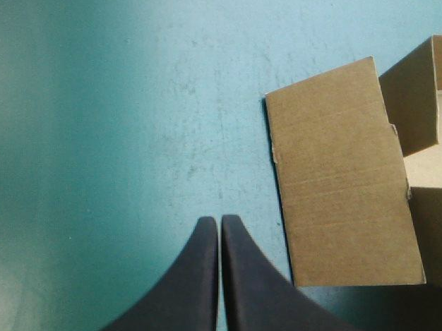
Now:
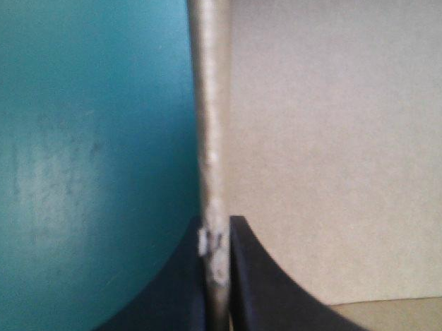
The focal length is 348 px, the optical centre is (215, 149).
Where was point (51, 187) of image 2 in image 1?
[156, 201]
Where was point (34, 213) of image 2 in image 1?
[140, 224]
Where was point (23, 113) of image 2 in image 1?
[139, 143]
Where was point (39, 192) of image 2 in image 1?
[146, 205]
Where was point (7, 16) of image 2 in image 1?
[133, 76]
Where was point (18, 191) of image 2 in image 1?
[128, 205]
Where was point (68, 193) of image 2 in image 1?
[169, 206]
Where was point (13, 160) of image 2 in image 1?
[127, 179]
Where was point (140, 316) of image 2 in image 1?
on the gripper
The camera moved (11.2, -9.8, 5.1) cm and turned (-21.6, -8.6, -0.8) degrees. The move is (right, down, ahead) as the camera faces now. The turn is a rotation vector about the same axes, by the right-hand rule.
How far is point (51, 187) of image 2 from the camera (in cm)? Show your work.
In image 1: (156, 201)
Lens distortion: small
Without the rotation = (156, 201) rotated by (21.6, 8.6, 0.8) degrees = (209, 67)
Parallax in x = 209 - 51 = 158 px
Pixels from centre = 209 - 215 = -6 px
Depth = (focal length × move right - pixels from centre × move ahead) / parallax = (348 × 11.2 - (-6) × 5.1) / 158 = (3897.6 - (-30.6)) / 158 = 3928.2 / 158 = 24.9 cm
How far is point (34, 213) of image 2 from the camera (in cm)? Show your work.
In image 1: (140, 224)
Lens distortion: small
Without the rotation = (140, 224) rotated by (21.6, 8.6, 0.8) degrees = (194, 90)
Parallax in x = 194 - 34 = 160 px
Pixels from centre = 194 - 215 = -21 px
Depth = (focal length × move right - pixels from centre × move ahead) / parallax = (348 × 11.2 - (-21) × 5.1) / 160 = (3897.6 - (-107.1)) / 160 = 4004.7 / 160 = 25.0 cm
